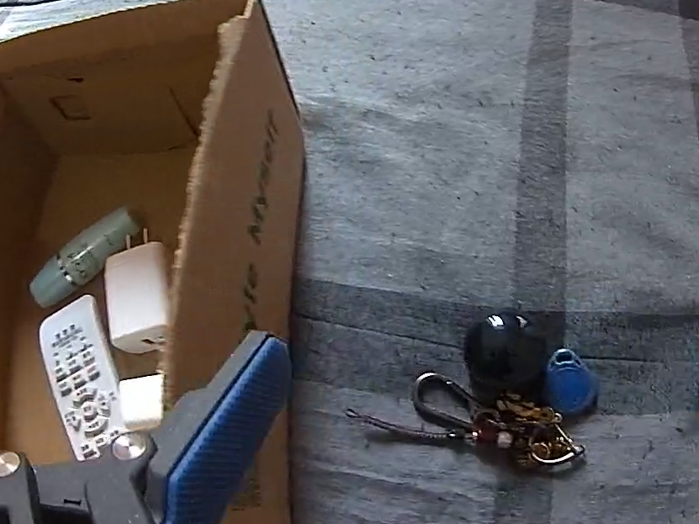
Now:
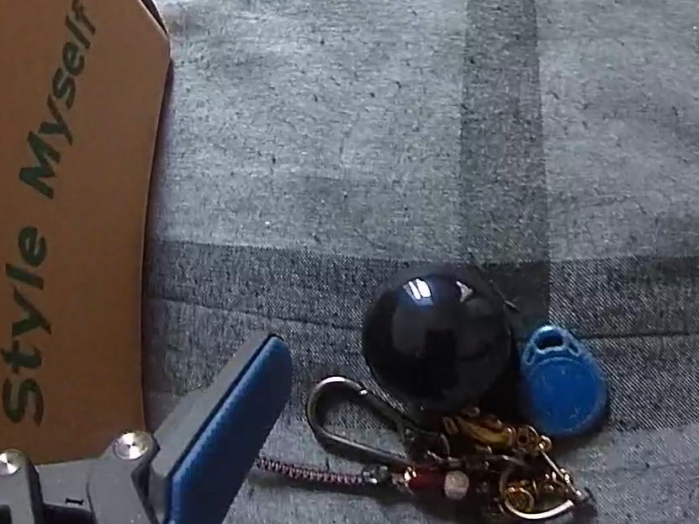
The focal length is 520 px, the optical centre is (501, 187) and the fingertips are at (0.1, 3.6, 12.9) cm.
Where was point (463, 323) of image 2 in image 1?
[521, 343]
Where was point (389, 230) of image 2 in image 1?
[469, 286]
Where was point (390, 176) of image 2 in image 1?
[471, 252]
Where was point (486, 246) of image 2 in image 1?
[529, 300]
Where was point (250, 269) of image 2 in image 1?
[376, 303]
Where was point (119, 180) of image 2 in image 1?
[286, 235]
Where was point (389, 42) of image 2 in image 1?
[469, 162]
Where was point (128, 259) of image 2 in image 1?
[286, 289]
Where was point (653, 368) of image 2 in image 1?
[623, 379]
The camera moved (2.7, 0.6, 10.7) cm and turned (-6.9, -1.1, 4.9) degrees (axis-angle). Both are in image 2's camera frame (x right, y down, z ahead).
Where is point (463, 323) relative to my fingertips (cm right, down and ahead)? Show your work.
In image 1: (521, 343)
Lens distortion: small
Corrected for the turn = (521, 343) rotated by (6.9, 1.1, -4.9) degrees = (541, 274)
Parallax in x = 541 - 463 = 78 px
Pixels from centre = 541 - 501 = 40 px
Depth = (focal length · move right - pixels from centre · move ahead) / parallax = (520 · 2.7 - 40 · 10.7) / 78 = (1404 - 428) / 78 = 976 / 78 = 12.5 cm
Right of the camera = (x - centre x) · depth / focal length = (463 - 501) · 12.5 / 520 = -0.9 cm
Down from the camera = (y - centre y) · depth / focal length = (323 - 187) · 12.5 / 520 = 3.3 cm
From the fingertips = (right, down, depth) - fingertips = (-0.9, 3.3, 12.5) - (0.1, 3.6, 12.9) = (-1.0, -0.3, -0.4) cm
Would closing now pinch that exact spot? yes
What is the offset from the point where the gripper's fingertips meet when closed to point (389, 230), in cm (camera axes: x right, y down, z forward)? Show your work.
In image 1: (469, 286)
Lens distortion: small
Corrected for the turn = (469, 286) rotated by (6.9, 1.1, -4.9) degrees = (485, 224)
Parallax in x = 485 - 389 = 96 px
Pixels from centre = 485 - 501 = -16 px
Depth = (focal length · move right - pixels from centre · move ahead) / parallax = (520 · 2.7 - (-16) · 10.7) / 96 = (1404 - (-171.2)) / 96 = 1575.2 / 96 = 16.4 cm
Right of the camera = (x - centre x) · depth / focal length = (389 - 501) · 16.4 / 520 = -3.5 cm
Down from the camera = (y - centre y) · depth / focal length = (230 - 187) · 16.4 / 520 = 1.4 cm
From the fingertips = (right, down, depth) - fingertips = (-3.5, 1.4, 16.4) - (0.1, 3.6, 12.9) = (-3.6, -2.2, 3.5) cm
Would closing now pinch that exact spot? no
